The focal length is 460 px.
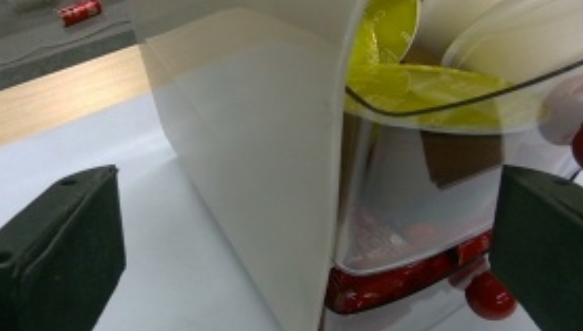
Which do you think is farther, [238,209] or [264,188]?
[238,209]

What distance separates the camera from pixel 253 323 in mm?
217

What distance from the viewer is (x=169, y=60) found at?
0.17 metres

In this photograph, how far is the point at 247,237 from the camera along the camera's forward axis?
0.595ft

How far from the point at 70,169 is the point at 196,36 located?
0.19 metres

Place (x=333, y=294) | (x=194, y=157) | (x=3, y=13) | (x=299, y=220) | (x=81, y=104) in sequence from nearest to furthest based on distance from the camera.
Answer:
(x=299, y=220) → (x=333, y=294) → (x=194, y=157) → (x=81, y=104) → (x=3, y=13)

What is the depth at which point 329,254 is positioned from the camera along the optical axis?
11.3cm

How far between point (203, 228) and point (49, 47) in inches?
60.18

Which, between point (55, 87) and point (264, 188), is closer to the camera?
point (264, 188)

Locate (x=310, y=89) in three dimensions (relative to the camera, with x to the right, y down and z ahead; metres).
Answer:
(0.003, -0.013, 0.081)

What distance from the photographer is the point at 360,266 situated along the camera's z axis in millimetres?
125

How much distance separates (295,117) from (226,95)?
0.04 metres

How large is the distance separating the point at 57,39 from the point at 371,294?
5.536 ft

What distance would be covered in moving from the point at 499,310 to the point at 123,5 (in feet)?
5.86

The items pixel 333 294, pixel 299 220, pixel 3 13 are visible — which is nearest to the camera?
pixel 299 220

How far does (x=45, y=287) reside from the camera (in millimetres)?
66

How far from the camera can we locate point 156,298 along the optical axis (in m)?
0.23

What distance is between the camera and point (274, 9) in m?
0.08

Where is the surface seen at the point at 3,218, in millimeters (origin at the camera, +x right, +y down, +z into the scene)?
(-166, 30, 254)

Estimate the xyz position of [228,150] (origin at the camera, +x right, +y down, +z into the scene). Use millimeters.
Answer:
(-21, -5, 151)

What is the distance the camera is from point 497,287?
16.3 cm

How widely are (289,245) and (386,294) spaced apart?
0.114 feet
